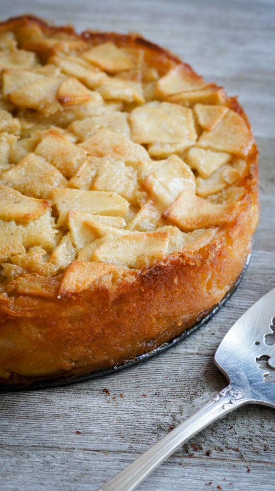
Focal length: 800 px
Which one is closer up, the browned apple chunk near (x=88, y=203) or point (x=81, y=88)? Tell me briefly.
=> Closer: the browned apple chunk near (x=88, y=203)
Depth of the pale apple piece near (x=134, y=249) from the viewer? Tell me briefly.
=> The pale apple piece near (x=134, y=249) sits about 15.2 in away.
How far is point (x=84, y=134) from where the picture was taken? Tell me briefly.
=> Around 17.8 in.
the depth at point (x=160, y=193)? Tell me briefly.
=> Depth: 16.3 in.
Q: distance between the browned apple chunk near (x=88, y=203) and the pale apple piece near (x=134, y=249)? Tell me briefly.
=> Best guess: 1.5 in.
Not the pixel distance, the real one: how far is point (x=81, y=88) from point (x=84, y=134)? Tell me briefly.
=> My estimate is 1.6 in.
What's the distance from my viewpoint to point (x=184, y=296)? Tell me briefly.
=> It's 15.3 in away.
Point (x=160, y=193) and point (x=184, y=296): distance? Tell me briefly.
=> ~2.3 in
